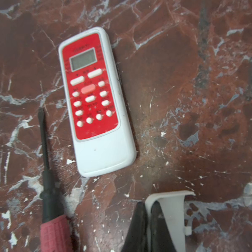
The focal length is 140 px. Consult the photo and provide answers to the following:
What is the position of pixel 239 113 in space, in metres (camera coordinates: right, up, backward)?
(0.097, 0.010, -0.109)

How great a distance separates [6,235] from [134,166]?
6.04 inches

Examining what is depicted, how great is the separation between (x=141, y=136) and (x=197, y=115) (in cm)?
5.4

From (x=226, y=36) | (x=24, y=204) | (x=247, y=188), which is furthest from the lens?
(x=24, y=204)

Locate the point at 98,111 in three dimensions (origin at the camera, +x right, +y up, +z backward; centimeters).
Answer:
(-2.4, 1.2, -13.3)

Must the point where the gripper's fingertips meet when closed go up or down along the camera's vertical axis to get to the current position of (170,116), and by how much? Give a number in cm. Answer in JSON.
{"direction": "up", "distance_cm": 5.9}

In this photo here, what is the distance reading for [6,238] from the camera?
16.6 cm

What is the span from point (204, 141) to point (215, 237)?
0.233 ft

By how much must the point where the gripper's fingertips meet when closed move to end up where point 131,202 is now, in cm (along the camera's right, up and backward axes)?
(-0.7, -1.3, -3.5)

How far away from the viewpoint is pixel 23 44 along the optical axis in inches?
7.95

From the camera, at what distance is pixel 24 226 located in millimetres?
161

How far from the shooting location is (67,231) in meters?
0.135

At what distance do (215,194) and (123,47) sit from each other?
0.519ft

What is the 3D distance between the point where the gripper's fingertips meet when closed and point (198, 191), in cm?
5.1

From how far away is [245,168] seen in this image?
102 mm

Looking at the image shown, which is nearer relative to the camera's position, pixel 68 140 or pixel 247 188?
pixel 247 188

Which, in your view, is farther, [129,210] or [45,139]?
[45,139]

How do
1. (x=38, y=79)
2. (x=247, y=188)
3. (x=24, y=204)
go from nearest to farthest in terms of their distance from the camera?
(x=247, y=188)
(x=24, y=204)
(x=38, y=79)

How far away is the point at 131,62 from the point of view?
0.148 meters

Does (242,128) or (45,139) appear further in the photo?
(45,139)

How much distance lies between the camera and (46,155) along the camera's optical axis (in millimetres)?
159

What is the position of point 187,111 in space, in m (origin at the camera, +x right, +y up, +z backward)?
(0.056, 0.012, -0.123)

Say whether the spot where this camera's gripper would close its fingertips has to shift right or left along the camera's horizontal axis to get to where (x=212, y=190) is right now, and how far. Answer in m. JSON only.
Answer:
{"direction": "right", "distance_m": 0.059}

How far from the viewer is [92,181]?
0.143 m

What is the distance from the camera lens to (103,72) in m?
0.137

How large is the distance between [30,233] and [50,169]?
2.45 inches
